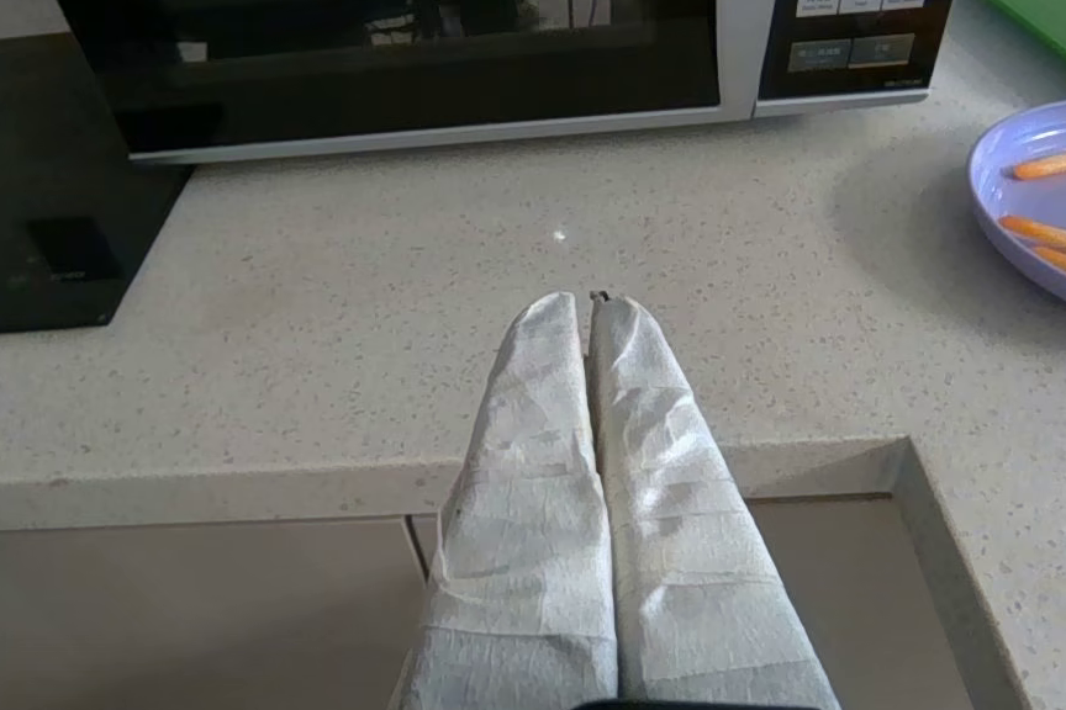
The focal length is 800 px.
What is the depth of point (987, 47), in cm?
51.5
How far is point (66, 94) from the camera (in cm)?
61.2
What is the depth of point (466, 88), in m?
0.476
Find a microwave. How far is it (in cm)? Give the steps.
Pixel: (294, 37)
Edges: (77, 40), (940, 40)
Size in the image = 940 - 77 = 863 px
Real size ≈ 48.8 cm
Depth = focal length * real size / size in the image = 800 * 48.8 / 863 = 45.2 cm
